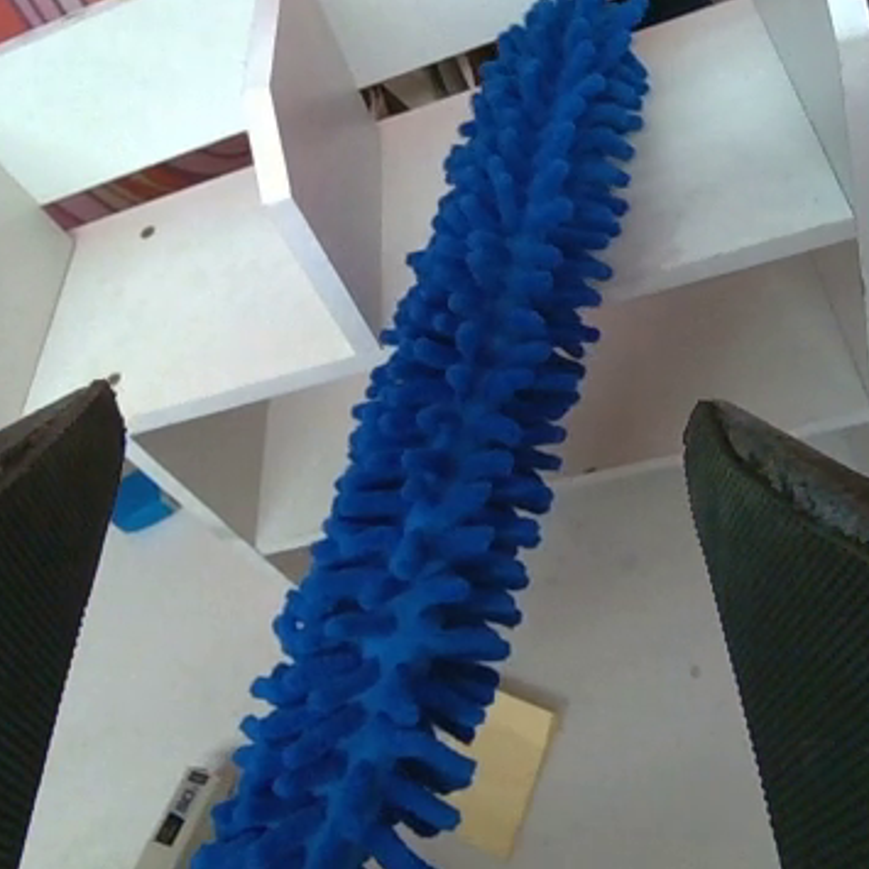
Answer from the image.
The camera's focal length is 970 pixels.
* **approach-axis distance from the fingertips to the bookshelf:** 7.9 inches
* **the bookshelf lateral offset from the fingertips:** left by 3.2 inches
